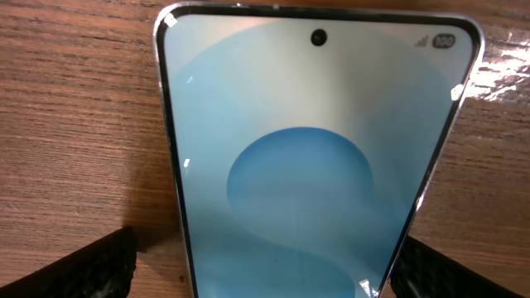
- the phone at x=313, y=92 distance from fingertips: 5.8 cm
